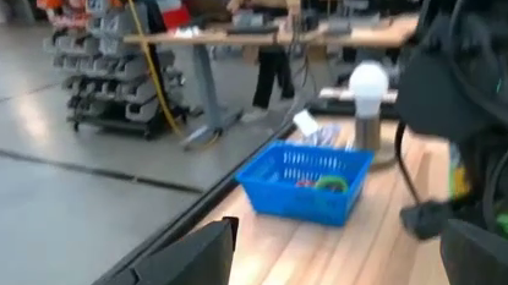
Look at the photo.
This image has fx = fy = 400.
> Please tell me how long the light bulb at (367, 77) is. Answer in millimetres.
Around 80 millimetres long.
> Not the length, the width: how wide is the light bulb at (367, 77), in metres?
I'd estimate 0.05 metres.
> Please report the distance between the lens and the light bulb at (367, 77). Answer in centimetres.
It's roughly 57 centimetres from the lens.
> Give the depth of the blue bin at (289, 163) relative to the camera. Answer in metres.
Maybe 0.59 metres.
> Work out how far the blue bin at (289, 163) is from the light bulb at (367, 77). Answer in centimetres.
approx 17 centimetres
